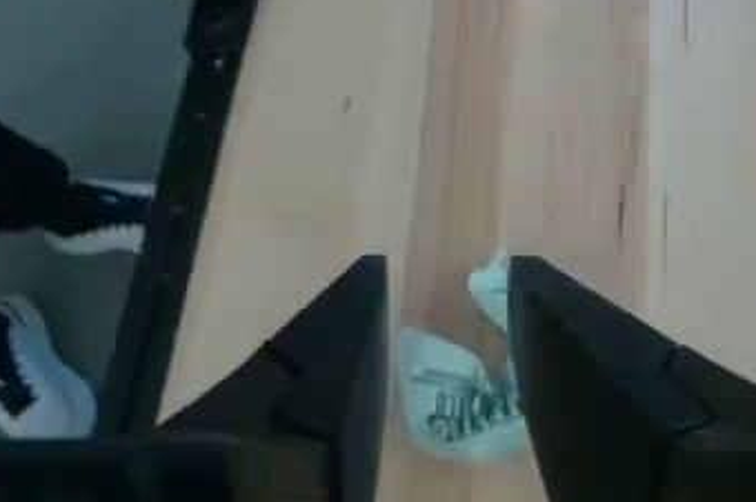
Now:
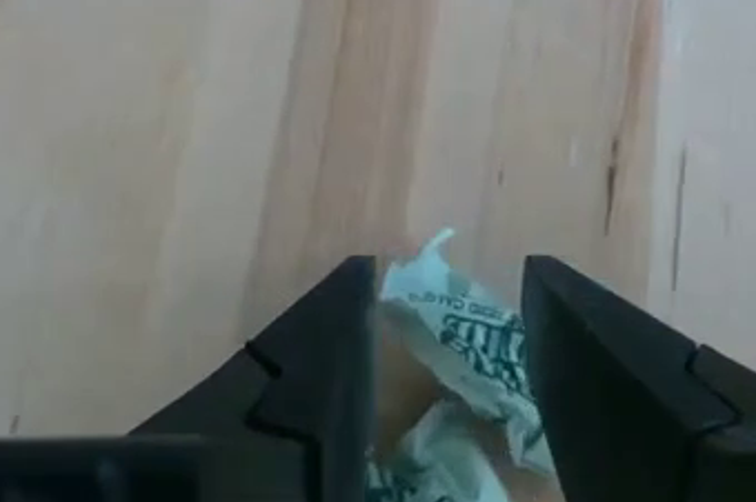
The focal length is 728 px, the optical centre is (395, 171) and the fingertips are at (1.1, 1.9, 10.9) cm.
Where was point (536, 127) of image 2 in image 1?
[572, 182]
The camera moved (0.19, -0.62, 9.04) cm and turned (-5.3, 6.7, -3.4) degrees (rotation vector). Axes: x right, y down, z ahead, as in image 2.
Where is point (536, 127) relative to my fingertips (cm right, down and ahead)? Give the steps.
Match in image 1: (572, 182)
Lens distortion: small
Corrected for the turn = (572, 182) rotated by (5.3, -6.7, 3.4) degrees = (485, 123)
Shift in x = 485 - 536 = -51 px
Pixels from centre = 485 - 395 = 90 px
Depth = (focal length × move right - pixels from centre × move ahead) / shift = (728 × 0.19 - 90 × 9.04) / (-51) = (138.32 - 813.6) / (-51) = -675.28 / (-51) = 13.2 cm
Right of the camera = (x - centre x) × depth / focal length = (536 - 395) × 13.2 / 728 = 2.6 cm
Down from the camera = (y - centre y) × depth / focal length = (127 - 171) × 13.2 / 728 = -0.8 cm
From the fingertips = (right, down, depth) - fingertips = (2.6, -0.8, 13.2) - (1.1, 1.9, 10.9) = (1.5, -2.7, 2.3) cm
Is that point where the fingertips would close? no
